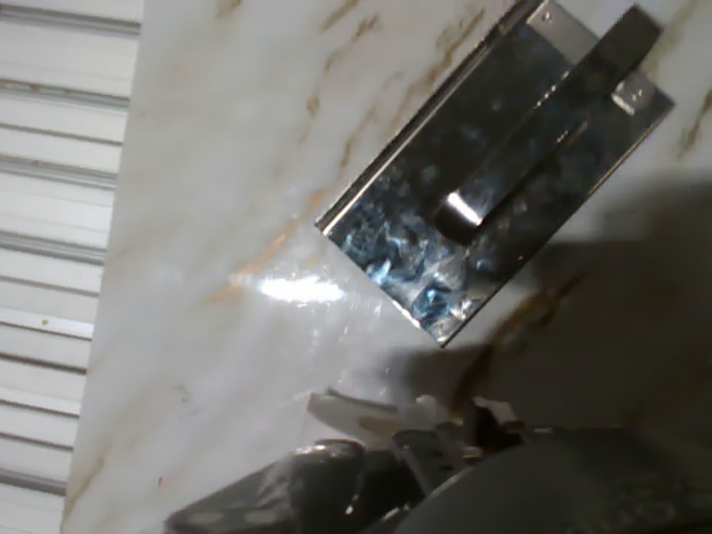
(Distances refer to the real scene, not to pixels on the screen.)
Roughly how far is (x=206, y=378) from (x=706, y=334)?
281 millimetres

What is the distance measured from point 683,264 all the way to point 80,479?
365 millimetres

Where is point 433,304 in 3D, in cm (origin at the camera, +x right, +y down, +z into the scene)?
(4.4, 2.1, 37.8)

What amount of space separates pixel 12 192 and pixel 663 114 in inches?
14.77

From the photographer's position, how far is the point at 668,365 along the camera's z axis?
0.377 m

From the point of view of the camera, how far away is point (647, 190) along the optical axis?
37.9cm

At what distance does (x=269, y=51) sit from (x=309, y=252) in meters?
0.120

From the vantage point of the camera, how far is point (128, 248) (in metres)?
0.393

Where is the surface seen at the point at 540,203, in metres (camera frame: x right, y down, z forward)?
(0.102, -0.035, 0.374)

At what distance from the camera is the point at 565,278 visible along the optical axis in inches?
15.00

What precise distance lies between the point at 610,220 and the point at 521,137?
0.343 ft

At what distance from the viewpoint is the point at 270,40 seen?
39.1cm

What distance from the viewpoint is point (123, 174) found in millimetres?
394

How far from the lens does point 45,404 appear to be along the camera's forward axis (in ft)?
1.296

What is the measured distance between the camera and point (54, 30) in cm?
39.9

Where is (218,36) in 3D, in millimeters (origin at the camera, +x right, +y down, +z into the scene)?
(-80, -135, 393)

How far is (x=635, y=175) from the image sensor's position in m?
0.380

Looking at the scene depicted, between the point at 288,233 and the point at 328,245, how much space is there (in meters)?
0.024
